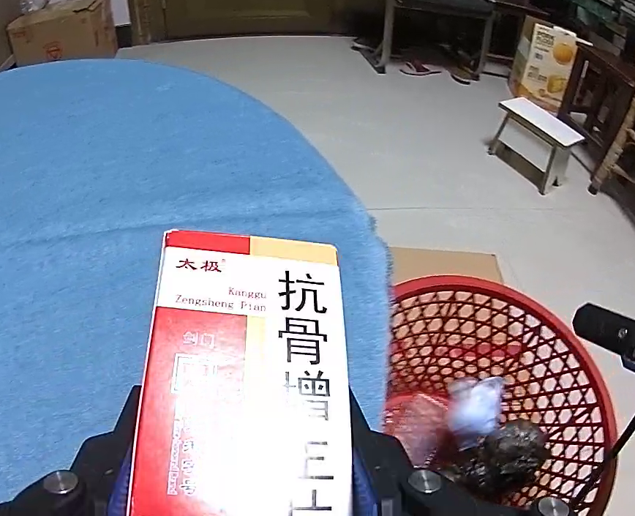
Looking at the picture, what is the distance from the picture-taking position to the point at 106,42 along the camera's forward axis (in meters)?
1.971

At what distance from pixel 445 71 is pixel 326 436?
247.2cm

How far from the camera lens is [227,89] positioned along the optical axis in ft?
1.567

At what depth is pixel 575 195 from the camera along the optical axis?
152.7cm

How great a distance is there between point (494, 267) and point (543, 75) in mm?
1899

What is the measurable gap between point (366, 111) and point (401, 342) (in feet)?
5.059

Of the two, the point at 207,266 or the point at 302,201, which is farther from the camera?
the point at 302,201

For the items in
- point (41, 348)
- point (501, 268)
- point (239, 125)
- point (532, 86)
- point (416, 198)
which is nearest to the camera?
point (41, 348)

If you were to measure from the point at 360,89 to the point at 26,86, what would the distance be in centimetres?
162.7

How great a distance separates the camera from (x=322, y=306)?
0.112 m

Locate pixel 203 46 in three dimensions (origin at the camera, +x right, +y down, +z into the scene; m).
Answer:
(-0.586, -1.183, 2.244)

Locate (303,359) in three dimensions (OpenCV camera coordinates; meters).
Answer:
(-0.003, 0.023, 0.102)

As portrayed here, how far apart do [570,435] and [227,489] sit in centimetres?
34.3

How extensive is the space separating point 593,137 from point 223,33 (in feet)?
6.777

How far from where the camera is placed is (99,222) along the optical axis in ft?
1.008

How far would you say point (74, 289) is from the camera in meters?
0.261

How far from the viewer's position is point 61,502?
0.061 metres

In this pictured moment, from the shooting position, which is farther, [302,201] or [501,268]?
[501,268]

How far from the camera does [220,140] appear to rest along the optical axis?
1.297 feet

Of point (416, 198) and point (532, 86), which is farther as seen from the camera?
point (532, 86)

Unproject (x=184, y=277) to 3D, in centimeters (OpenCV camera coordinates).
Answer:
(-3.3, 0.5, 10.8)

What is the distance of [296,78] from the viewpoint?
1963 mm

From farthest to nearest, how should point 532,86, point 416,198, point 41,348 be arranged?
point 532,86, point 416,198, point 41,348
